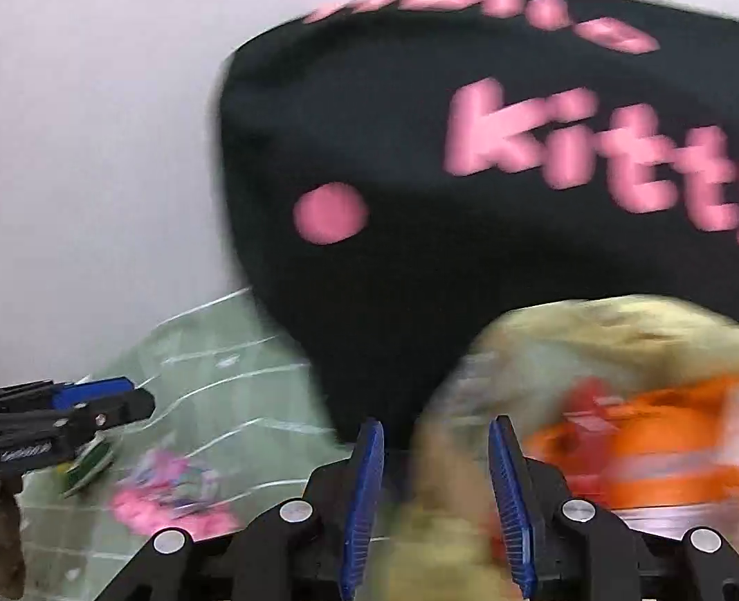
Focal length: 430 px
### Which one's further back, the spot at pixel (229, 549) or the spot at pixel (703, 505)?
The spot at pixel (703, 505)

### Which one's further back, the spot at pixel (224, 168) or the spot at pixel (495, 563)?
The spot at pixel (224, 168)

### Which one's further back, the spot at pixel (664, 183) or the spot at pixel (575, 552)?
The spot at pixel (664, 183)

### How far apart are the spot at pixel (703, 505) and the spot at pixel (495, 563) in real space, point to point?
4.6 in

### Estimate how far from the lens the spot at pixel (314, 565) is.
2.6 in

